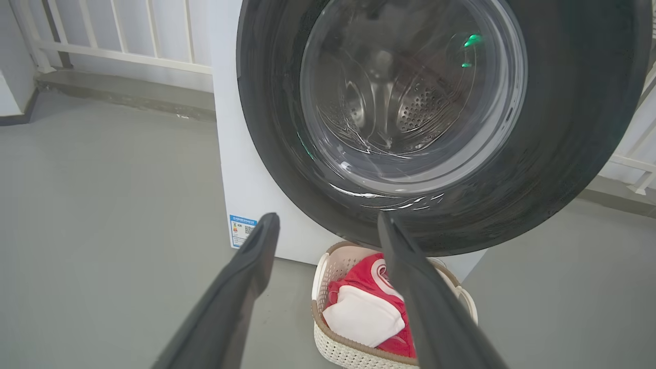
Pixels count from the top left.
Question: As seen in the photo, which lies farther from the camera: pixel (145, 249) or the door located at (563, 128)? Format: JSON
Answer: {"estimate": "pixel (145, 249)"}

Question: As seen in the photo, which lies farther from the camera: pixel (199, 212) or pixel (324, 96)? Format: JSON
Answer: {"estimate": "pixel (199, 212)"}

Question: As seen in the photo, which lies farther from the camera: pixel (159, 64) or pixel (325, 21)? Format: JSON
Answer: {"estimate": "pixel (159, 64)"}

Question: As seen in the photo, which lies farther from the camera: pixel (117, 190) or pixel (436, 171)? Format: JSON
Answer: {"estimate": "pixel (117, 190)"}

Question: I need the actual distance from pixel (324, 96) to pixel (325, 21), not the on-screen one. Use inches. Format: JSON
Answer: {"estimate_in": 4.6}

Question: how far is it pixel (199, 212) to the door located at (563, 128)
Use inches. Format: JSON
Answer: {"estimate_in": 33.2}

